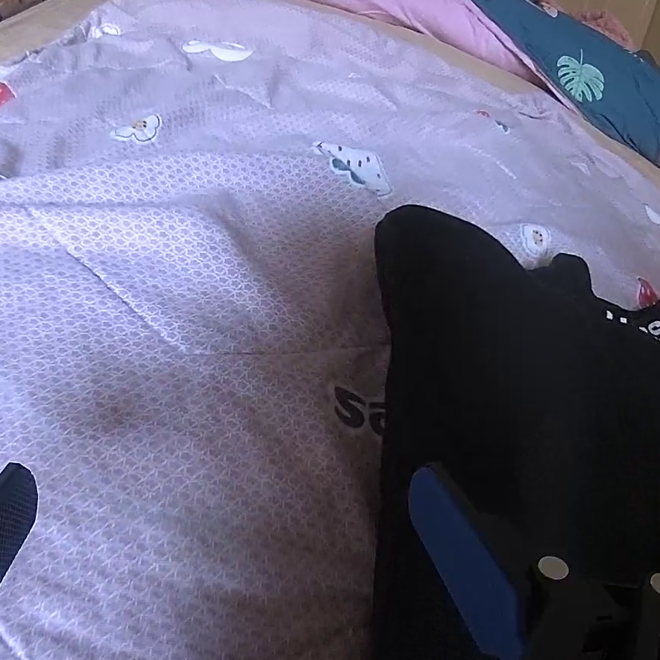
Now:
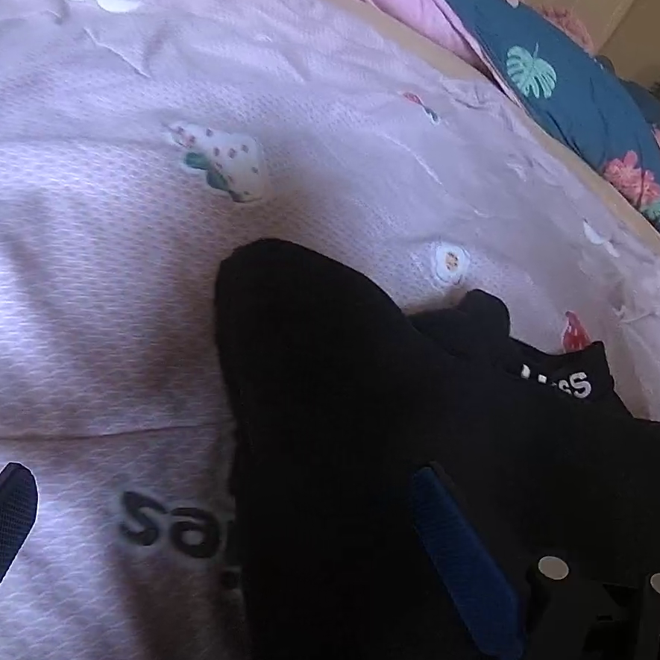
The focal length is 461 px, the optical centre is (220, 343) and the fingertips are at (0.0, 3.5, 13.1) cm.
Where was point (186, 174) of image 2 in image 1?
[335, 174]
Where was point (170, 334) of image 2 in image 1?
[347, 280]
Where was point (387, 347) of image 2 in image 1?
[507, 289]
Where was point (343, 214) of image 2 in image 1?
[449, 204]
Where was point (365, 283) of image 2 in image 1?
[488, 238]
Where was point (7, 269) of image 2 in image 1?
[221, 236]
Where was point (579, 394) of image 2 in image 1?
[657, 339]
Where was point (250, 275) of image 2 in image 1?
[400, 232]
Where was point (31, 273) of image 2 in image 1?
[240, 239]
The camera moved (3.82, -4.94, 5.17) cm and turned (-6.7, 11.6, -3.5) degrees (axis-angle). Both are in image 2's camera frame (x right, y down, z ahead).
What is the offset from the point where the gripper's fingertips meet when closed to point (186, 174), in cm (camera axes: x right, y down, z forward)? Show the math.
Match in image 1: (335, 174)
Lens distortion: too large to triangulate
Depth by eye ≈ 19.2 cm
Right of the camera ≈ -1.5 cm
Down from the camera ≈ -7.4 cm
Offset = (right, down, depth) − fingertips = (-1.5, -7.4, 19.2) − (0.0, 3.5, 13.1) = (-1.5, -10.9, 6.1) cm
Is that point where the fingertips would close? no
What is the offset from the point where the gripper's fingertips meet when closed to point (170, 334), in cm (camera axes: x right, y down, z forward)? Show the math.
Match in image 1: (347, 280)
Lens distortion: small
Without the rotation = (347, 280) rotated by (6.7, -11.6, 3.5) degrees = (257, 232)
Parallax in y = 232 − 334 = -102 px
Pixels from centre = 232 − 343 = -111 px
Depth = (focal length × move down − pixels from centre × move ahead) ÷ parallax = (461 × (-4.94) − (-111) × 5.17) ÷ (-102) = (-2277.34 − (-573.87)) ÷ (-102) = -1703.47 ÷ (-102) = 16.7 cm
Right of the camera = (x − centre x) × depth ÷ focal length = (170 − 220) × 16.7 ÷ 461 = -1.8 cm
Down from the camera = (y − centre y) × depth ÷ focal length = (334 − 343) × 16.7 ÷ 461 = -0.3 cm
Offset = (right, down, depth) − fingertips = (-1.8, -0.3, 16.7) − (0.0, 3.5, 13.1) = (-1.8, -3.8, 3.6) cm
Is that point where the fingertips would close? no
